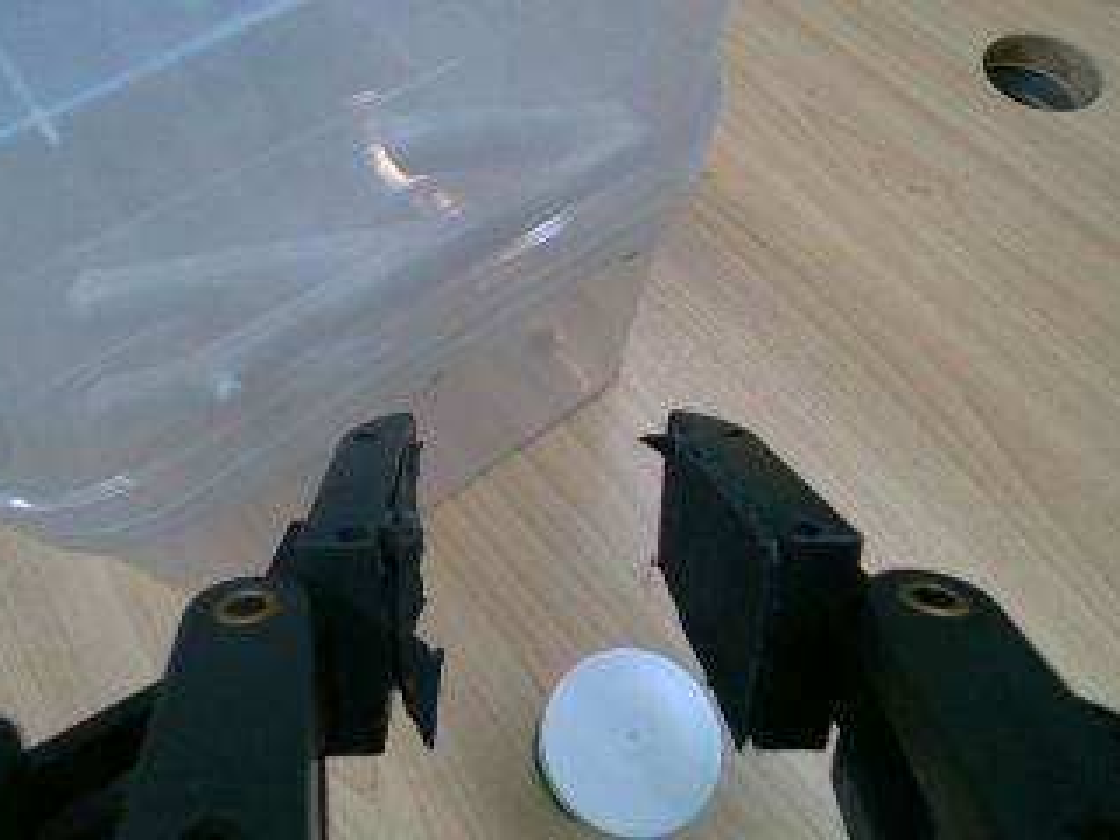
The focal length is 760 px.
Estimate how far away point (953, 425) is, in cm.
26.0
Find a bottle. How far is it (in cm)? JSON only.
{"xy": [631, 736], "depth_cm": 16.8}
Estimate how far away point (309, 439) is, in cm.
15.8
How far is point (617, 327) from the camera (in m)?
0.233
